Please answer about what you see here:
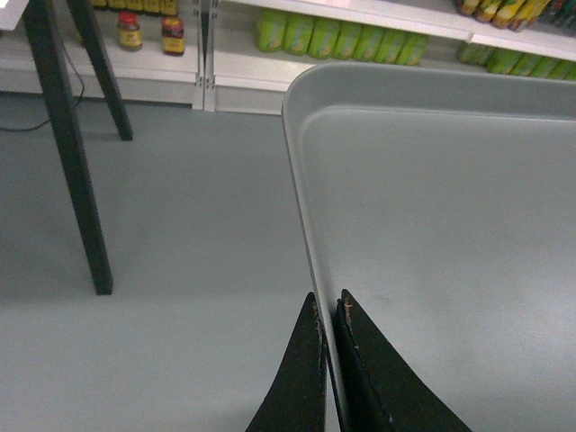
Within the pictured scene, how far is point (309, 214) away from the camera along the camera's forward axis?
0.099 meters

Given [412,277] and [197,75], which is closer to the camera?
[412,277]

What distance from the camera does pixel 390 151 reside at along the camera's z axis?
5.67 inches

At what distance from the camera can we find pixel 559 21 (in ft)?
4.933

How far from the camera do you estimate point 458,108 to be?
16.5 centimetres

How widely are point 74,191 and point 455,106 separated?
0.753 meters

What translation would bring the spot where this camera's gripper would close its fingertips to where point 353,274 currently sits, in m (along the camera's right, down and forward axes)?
(0.009, -0.007, 0.008)

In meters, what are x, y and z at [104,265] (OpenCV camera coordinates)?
(-0.447, 0.101, 0.848)

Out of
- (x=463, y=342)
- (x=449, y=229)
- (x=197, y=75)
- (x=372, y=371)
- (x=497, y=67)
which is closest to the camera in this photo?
(x=372, y=371)

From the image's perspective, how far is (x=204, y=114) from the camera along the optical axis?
4.479ft

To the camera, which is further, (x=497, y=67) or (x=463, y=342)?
(x=497, y=67)

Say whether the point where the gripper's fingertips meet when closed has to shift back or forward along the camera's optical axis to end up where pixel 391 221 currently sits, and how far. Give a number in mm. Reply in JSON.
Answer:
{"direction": "forward", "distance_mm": 24}

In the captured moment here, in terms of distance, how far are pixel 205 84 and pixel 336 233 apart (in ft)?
4.247

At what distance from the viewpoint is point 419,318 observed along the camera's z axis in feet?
0.351

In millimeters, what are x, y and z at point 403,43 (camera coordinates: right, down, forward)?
(433, -720, 1447)

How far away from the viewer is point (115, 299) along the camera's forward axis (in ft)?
2.953

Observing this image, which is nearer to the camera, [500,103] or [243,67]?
[500,103]

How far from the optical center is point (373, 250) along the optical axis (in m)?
0.115

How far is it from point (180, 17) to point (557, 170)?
1570 millimetres

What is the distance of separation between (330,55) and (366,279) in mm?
1501

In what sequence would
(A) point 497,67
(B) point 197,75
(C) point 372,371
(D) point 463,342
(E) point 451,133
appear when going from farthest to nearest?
(A) point 497,67 > (B) point 197,75 > (E) point 451,133 > (D) point 463,342 > (C) point 372,371

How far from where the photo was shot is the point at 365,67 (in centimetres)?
13.6

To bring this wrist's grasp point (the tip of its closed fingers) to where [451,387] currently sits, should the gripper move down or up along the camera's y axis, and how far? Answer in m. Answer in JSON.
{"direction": "down", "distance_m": 0.022}

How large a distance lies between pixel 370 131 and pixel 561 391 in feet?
0.355

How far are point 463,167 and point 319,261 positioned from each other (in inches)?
3.57

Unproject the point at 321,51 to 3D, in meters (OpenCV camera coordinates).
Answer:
(0.101, -0.665, 1.403)

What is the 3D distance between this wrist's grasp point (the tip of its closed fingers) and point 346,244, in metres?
0.022
